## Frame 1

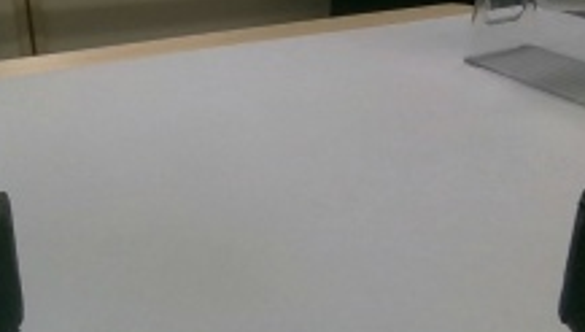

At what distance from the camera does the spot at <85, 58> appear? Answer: about 49.2 centimeters
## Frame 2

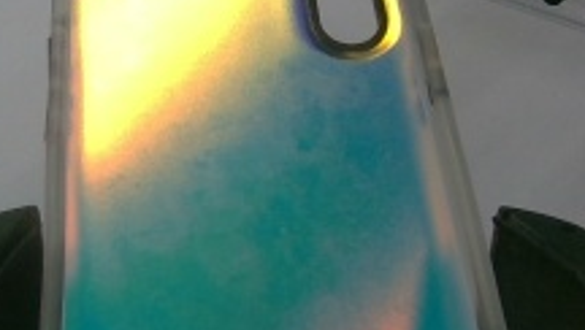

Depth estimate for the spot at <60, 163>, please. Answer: about 8.7 centimeters
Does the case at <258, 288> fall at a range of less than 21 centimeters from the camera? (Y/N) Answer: Y
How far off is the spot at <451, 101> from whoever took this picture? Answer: about 24.1 centimeters
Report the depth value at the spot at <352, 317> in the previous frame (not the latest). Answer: about 22.1 centimeters
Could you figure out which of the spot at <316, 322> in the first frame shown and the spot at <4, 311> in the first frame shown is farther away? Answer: the spot at <316, 322> in the first frame shown
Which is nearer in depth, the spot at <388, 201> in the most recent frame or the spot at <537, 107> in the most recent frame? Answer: the spot at <388, 201> in the most recent frame
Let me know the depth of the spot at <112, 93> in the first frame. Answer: about 37.1 centimeters
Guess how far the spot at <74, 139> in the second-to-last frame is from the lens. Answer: about 31.7 centimeters
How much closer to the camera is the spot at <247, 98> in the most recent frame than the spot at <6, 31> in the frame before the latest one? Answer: 126.9 centimeters
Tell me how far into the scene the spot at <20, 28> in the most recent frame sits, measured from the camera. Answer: about 30.5 centimeters
